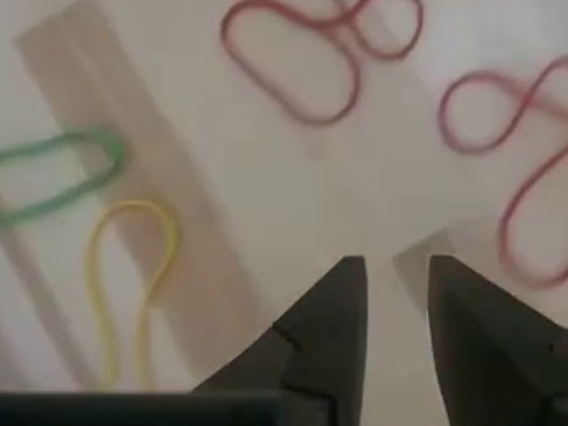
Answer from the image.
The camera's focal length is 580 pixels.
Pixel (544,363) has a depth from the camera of 0.064 m.
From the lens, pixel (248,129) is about 0.230 m away.
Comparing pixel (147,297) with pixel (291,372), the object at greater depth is pixel (147,297).
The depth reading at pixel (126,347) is 0.240 m.
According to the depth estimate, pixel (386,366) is 0.225 m from the camera.
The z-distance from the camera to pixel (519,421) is 0.064 m.
